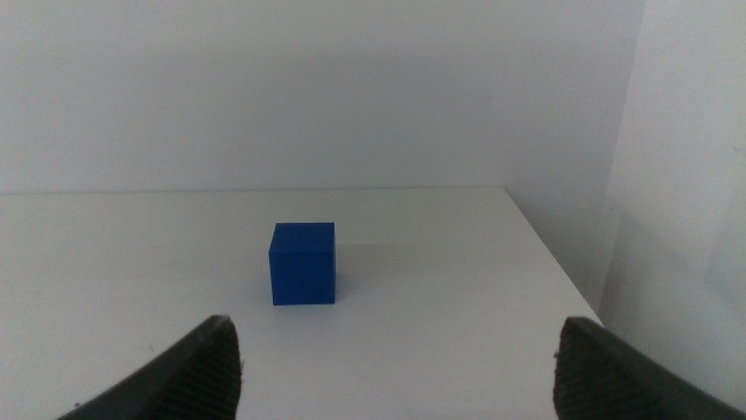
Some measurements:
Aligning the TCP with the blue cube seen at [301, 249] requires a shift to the left.
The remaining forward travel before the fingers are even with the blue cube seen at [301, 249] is 27.1 centimetres.
